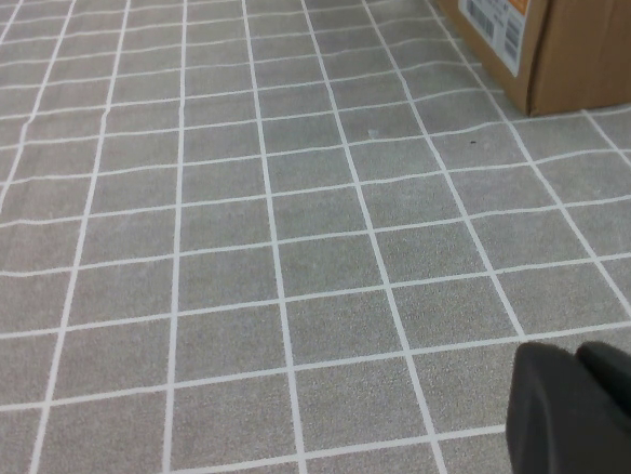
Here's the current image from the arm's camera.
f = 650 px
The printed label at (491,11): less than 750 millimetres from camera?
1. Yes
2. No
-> 1
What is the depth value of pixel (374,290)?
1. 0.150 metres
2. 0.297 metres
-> 2
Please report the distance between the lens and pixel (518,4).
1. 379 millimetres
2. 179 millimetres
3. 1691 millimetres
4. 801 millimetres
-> 1
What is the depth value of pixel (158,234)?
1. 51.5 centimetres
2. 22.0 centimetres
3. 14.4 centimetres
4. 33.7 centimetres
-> 4
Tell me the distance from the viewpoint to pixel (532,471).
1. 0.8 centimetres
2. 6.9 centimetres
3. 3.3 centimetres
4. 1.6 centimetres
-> 2
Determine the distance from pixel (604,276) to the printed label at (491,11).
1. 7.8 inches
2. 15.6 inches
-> 1
